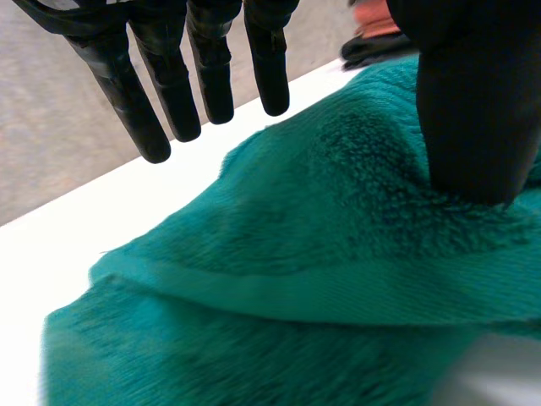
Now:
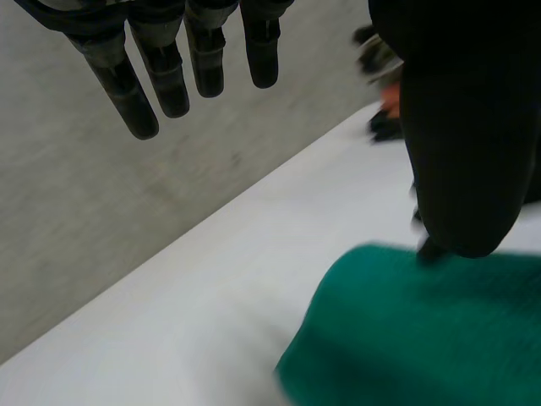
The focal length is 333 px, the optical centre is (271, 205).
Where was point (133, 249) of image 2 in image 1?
[84, 164]
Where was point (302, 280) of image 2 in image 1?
[213, 173]
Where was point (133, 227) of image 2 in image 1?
[85, 140]
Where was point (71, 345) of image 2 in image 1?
out of view
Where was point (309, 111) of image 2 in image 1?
[293, 45]
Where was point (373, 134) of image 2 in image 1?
[345, 60]
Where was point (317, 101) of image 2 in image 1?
[302, 36]
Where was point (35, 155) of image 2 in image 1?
out of view
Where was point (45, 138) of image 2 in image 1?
out of view
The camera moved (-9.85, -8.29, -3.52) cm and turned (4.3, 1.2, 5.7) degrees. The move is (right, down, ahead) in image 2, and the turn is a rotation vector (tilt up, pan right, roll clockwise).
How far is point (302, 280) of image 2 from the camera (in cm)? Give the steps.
In image 1: (213, 173)
Lens distortion: small
With the camera's turn undone = (213, 173) rotated by (-4.3, -1.2, -5.7) degrees = (204, 204)
Disparity in x = 204 - 302 = -98 px
Pixels from centre = 204 - 271 = -67 px
Depth = (focal length * move right - pixels from centre * move ahead) / disparity = (333 * (-9.85) - (-67) * (-3.52)) / (-98) = (-3280.05 - 235.84) / (-98) = -3515.89 / (-98) = 35.9 cm
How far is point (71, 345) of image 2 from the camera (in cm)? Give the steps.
In image 1: out of view, so can't triangulate
Depth ≈ 49.0 cm
